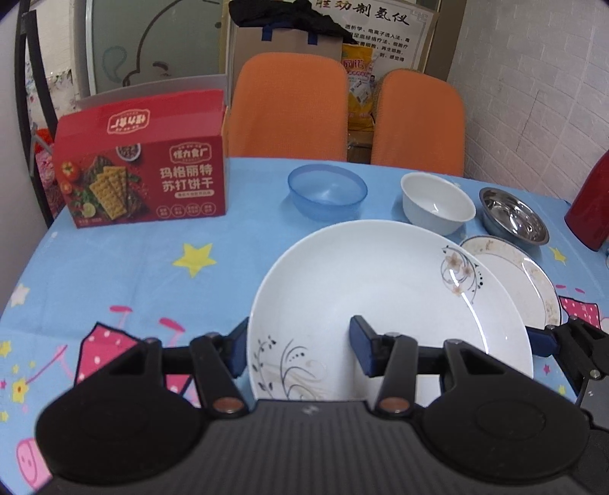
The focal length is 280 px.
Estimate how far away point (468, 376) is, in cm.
6.8
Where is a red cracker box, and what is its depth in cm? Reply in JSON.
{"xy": [140, 158], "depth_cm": 26.1}
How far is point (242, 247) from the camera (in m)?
0.313
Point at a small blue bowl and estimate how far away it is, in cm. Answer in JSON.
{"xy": [328, 193], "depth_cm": 40.4}
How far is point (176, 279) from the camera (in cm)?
26.7
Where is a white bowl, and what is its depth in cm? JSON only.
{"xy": [434, 203], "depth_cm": 41.3}
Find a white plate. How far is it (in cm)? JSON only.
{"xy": [400, 275], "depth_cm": 18.2}
